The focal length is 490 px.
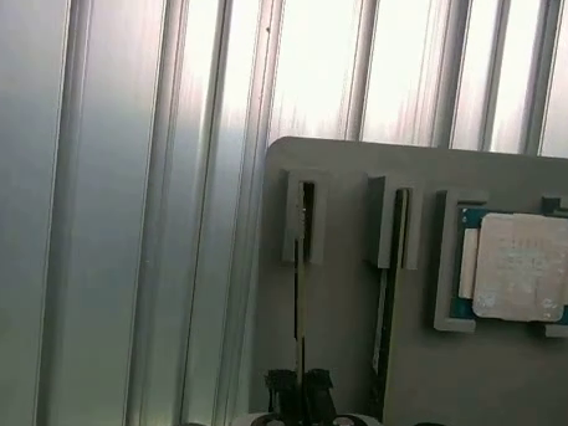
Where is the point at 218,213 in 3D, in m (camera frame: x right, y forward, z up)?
(-0.029, 0.212, 0.000)

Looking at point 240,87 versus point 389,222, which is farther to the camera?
point 240,87

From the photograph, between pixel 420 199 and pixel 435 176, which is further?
pixel 435 176

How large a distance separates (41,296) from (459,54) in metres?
0.210

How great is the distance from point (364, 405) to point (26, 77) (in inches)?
7.94

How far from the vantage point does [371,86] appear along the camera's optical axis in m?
0.213

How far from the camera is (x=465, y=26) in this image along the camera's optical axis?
216 millimetres

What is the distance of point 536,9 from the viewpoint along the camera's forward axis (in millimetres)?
216

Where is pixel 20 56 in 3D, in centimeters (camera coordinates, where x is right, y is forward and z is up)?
(-11.2, 20.7, 6.6)

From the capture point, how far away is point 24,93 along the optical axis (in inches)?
8.18

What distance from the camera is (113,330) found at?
0.693 feet

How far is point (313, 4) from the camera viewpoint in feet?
0.696

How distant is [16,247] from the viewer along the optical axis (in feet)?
0.685

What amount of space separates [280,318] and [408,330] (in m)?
0.055

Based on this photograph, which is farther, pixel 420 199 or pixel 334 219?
pixel 334 219

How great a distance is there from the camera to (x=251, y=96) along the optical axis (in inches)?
8.35

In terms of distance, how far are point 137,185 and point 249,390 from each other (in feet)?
0.334
